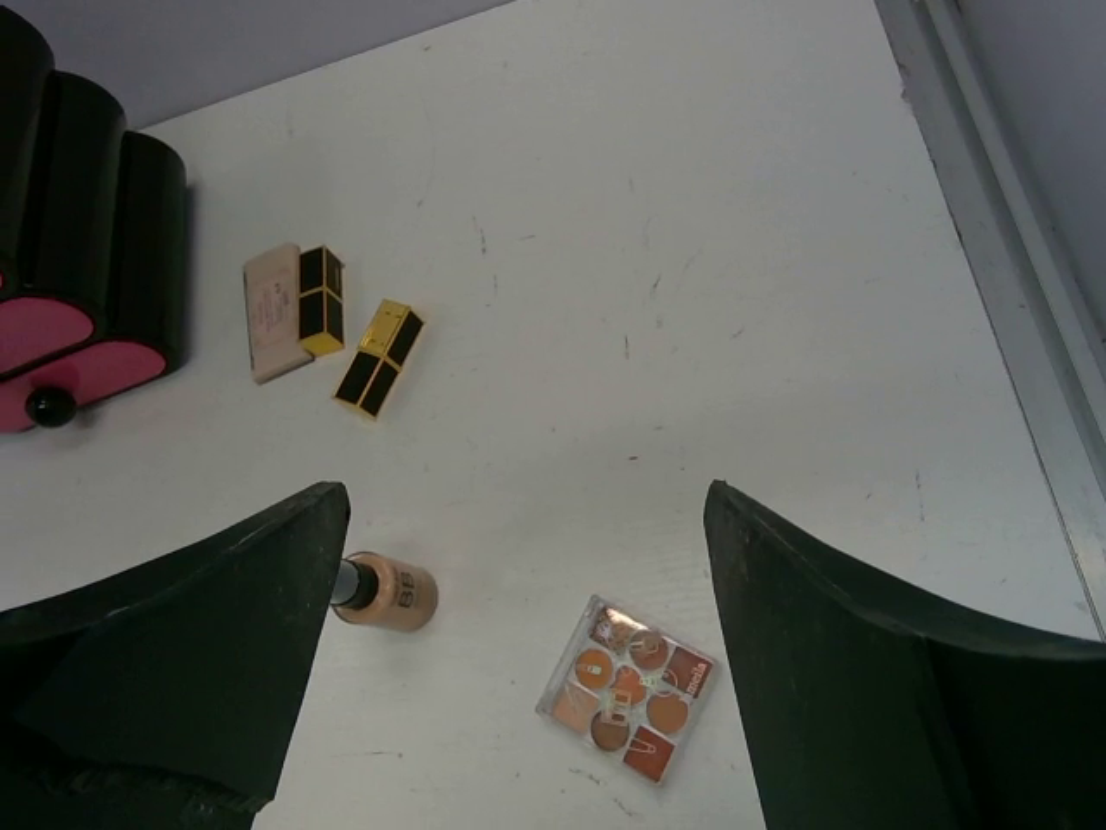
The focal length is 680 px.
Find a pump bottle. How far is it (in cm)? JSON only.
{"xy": [389, 593], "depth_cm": 33.5}
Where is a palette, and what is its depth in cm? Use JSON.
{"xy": [626, 713], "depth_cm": 32.8}
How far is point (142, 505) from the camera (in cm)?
47.0
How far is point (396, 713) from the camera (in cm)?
36.4
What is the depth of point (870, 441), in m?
0.339
